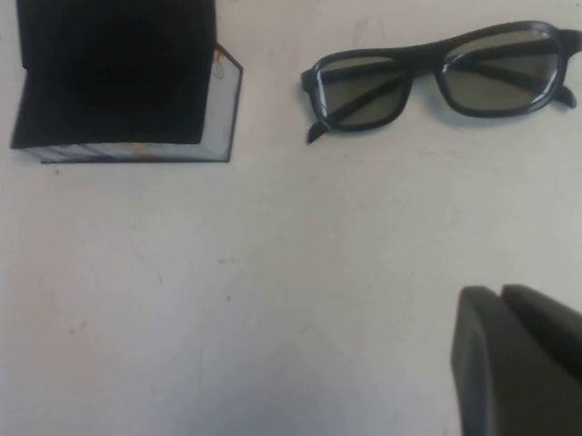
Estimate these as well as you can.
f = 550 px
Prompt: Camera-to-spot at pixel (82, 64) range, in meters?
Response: That's 0.388 m.

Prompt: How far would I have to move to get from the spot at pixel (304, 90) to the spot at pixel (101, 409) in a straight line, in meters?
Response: ~0.246 m

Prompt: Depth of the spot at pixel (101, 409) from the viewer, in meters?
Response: 0.363 m or so.

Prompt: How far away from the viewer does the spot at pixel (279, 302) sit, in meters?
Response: Depth: 0.331 m.

